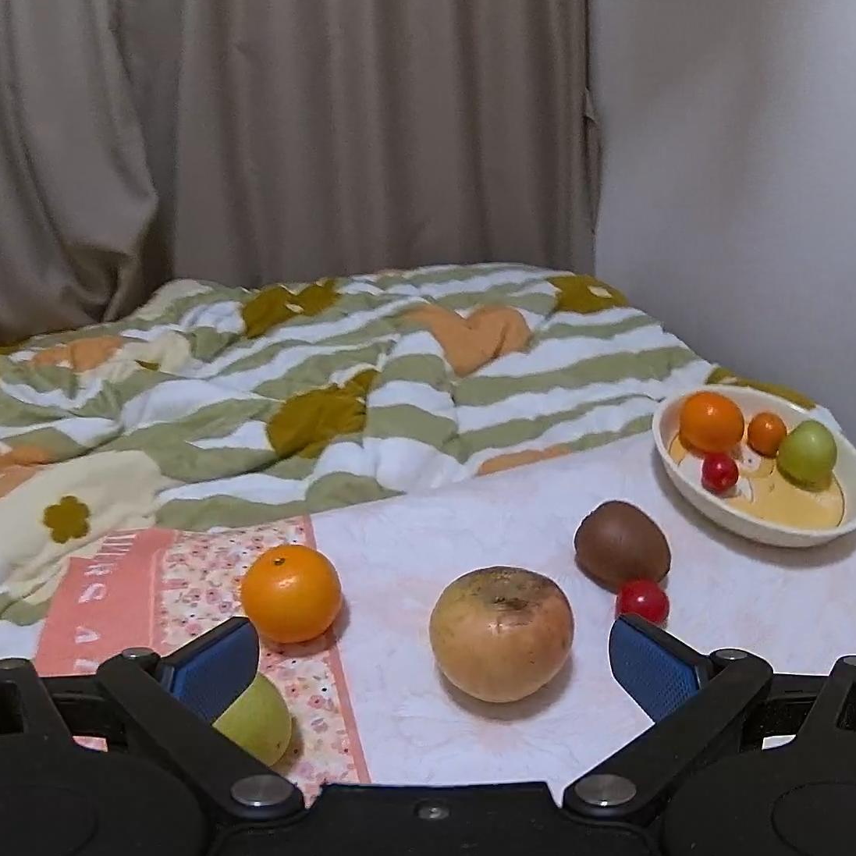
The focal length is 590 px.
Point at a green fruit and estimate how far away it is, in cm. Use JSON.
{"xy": [806, 452], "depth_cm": 40.1}
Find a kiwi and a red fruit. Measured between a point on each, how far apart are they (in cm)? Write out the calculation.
Kiwi: at (619, 544), depth: about 34.1 cm
Red fruit: at (641, 596), depth: about 32.0 cm
Offset across the image: about 3.0 cm
Depth offset = 34.1 - 32.0 = 2.1 cm
Total distance = sqrt(offset across the image^2 + depth offset^2) = sqrt(3.0^2 + 2.1^2) = 3.7 cm
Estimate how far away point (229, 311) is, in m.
1.106
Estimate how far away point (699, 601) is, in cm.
34.4
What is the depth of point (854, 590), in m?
0.339
